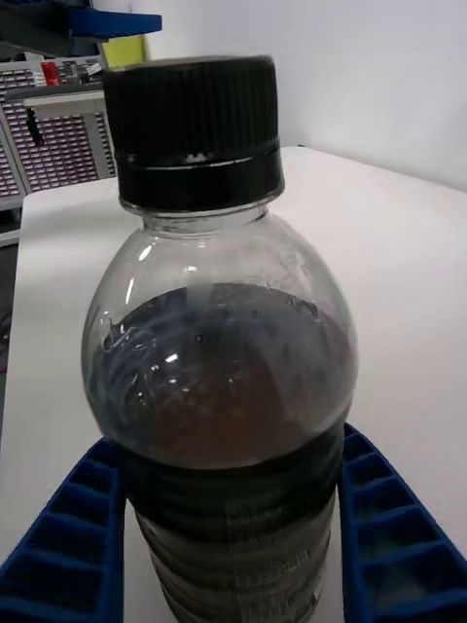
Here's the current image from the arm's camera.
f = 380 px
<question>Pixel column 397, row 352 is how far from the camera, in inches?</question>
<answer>10.5</answer>
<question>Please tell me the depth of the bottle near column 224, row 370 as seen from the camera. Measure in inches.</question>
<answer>3.1</answer>
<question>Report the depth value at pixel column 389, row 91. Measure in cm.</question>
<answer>62.0</answer>
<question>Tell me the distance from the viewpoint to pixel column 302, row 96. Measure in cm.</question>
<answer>83.0</answer>
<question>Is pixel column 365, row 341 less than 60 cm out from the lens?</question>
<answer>Yes</answer>
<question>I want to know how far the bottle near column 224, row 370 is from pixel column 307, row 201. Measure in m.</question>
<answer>0.508</answer>
